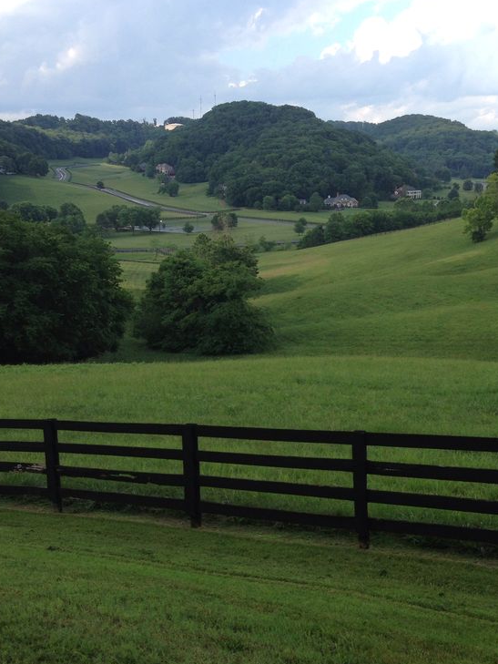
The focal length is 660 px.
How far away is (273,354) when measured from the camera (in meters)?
45.4

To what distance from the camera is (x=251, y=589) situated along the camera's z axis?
6.52 metres

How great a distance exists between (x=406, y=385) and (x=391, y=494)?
41.9ft

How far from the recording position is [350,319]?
52.2m

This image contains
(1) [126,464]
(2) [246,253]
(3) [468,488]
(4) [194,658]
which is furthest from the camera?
(2) [246,253]

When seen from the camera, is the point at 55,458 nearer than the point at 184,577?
No

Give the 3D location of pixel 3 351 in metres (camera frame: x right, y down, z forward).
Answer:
(-17.09, 1.34, 45.43)

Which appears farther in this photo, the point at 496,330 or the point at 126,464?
the point at 496,330

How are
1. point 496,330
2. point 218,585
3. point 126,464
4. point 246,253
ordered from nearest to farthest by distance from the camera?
1. point 218,585
2. point 126,464
3. point 496,330
4. point 246,253

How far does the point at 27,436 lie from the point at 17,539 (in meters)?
7.42

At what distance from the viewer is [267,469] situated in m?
11.5

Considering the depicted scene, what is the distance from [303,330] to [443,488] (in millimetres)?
40660

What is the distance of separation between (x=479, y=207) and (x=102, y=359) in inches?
1873

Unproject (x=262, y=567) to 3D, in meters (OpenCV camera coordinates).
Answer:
(0.15, 2.66, 7.41)

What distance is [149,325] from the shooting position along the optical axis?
54.1 m

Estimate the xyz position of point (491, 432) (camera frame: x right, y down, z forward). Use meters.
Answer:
(5.33, 2.21, 14.64)

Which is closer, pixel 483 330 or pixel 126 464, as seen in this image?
pixel 126 464

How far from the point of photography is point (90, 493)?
1002 cm

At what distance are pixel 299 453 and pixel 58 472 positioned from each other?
4582mm

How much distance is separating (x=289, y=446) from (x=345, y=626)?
24.7 feet

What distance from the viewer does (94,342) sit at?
50.2 metres

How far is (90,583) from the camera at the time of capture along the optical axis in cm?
647

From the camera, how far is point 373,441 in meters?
7.72
